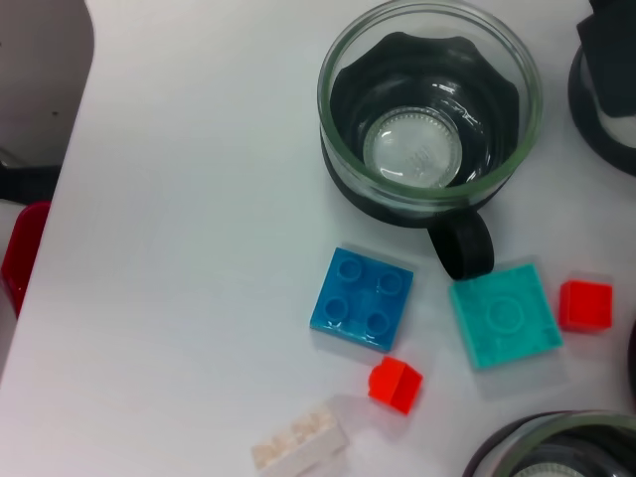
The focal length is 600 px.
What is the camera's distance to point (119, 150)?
250 millimetres

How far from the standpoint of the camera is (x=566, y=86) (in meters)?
0.25

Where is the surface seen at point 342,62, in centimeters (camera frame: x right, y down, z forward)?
(0.6, -6.4, 21.3)

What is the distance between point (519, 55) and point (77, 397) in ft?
0.65

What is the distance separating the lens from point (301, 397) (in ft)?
0.73

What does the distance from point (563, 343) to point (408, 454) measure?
0.231 ft

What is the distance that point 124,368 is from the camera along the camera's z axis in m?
0.23

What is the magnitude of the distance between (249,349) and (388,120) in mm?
108

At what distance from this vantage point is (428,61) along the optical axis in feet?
0.76

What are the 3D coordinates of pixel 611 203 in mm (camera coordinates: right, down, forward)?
(113, -15, 239)

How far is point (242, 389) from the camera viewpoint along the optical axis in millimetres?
223

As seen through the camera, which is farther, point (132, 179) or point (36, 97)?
point (36, 97)

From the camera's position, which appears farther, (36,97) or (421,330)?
(36,97)

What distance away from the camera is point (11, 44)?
1.946ft

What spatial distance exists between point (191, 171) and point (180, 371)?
0.263ft

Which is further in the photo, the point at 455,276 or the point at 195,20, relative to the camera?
the point at 195,20

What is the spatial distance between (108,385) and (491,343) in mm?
141

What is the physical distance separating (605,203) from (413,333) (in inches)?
3.64

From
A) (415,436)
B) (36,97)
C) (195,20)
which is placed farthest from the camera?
(36,97)

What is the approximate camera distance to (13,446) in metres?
0.22

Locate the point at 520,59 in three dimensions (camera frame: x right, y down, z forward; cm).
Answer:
(6.7, -6.2, 20.6)

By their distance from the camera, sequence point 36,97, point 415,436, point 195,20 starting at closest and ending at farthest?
point 415,436
point 195,20
point 36,97

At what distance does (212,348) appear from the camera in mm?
227
